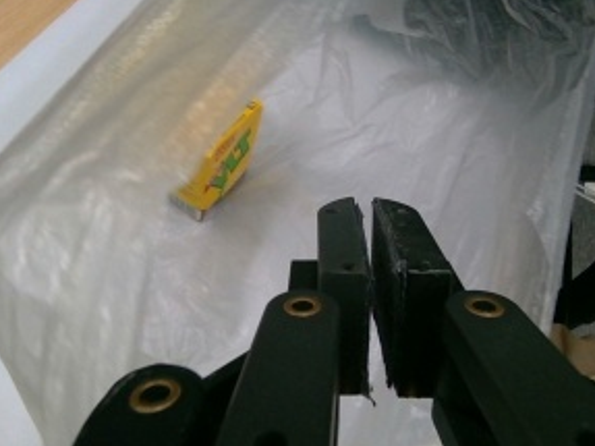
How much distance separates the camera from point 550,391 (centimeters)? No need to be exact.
5
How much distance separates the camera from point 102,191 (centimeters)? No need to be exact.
38
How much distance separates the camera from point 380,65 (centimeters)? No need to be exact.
48
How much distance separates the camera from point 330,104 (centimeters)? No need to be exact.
45
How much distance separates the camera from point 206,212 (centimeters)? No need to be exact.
39
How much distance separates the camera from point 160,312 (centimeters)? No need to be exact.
35
